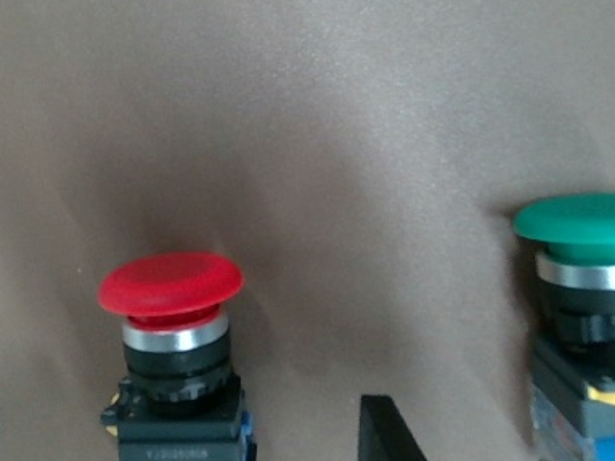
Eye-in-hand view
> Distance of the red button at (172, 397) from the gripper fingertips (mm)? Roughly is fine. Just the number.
6
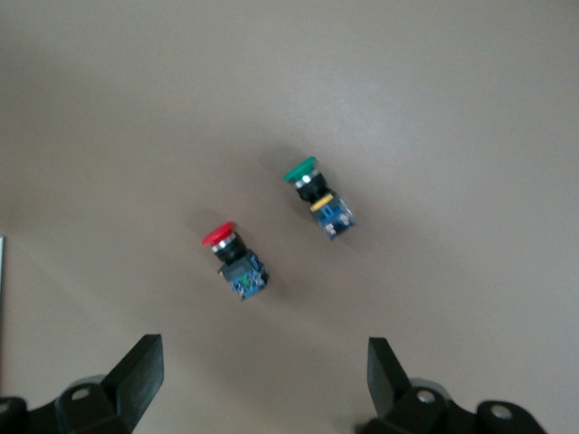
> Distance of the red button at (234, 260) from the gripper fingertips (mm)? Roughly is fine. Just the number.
207
